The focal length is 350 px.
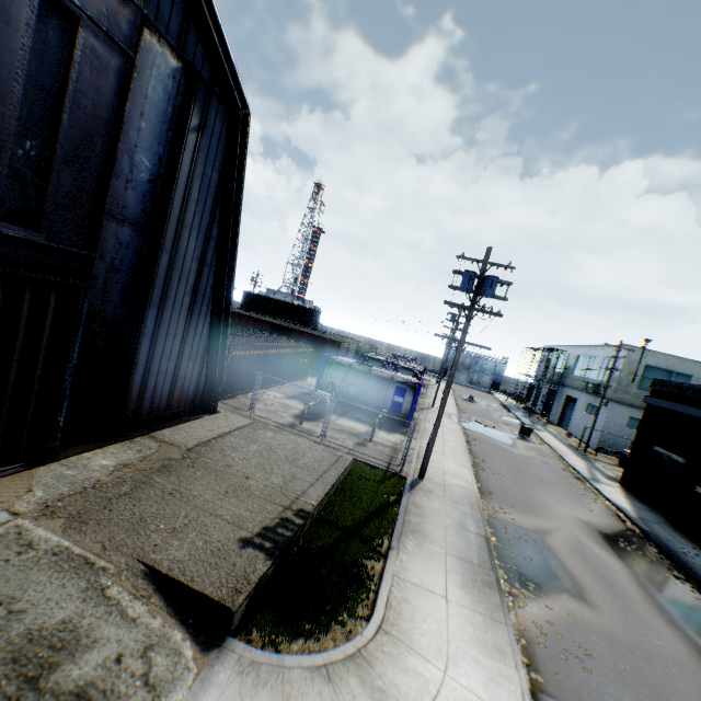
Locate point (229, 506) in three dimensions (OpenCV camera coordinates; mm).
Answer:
(-2965, 3823, 8586)

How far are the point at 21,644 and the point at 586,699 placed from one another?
9571 millimetres

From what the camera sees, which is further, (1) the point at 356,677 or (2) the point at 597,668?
(2) the point at 597,668

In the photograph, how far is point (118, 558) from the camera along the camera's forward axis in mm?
6254

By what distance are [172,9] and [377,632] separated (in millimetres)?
14671

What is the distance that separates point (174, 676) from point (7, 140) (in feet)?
30.1

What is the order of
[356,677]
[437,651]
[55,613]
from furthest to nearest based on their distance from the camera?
[437,651], [356,677], [55,613]

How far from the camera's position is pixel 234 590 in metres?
6.22

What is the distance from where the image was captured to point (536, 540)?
1259 centimetres

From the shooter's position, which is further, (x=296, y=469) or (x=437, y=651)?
(x=296, y=469)

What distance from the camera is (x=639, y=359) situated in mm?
30531

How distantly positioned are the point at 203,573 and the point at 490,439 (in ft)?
79.2

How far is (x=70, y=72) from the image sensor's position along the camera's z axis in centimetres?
679

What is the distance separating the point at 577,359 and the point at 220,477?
144 ft

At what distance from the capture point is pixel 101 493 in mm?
7820

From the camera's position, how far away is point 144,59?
8.19m

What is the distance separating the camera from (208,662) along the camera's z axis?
542cm

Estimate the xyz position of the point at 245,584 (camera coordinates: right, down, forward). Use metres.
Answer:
(-1.92, 4.29, 6.43)

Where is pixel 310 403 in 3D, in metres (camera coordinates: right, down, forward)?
(-2.07, 2.76, 18.19)

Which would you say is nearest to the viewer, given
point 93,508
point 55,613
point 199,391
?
point 55,613

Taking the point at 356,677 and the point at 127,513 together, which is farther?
the point at 127,513

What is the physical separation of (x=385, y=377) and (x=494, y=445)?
9.59m

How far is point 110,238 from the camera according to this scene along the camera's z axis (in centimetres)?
859
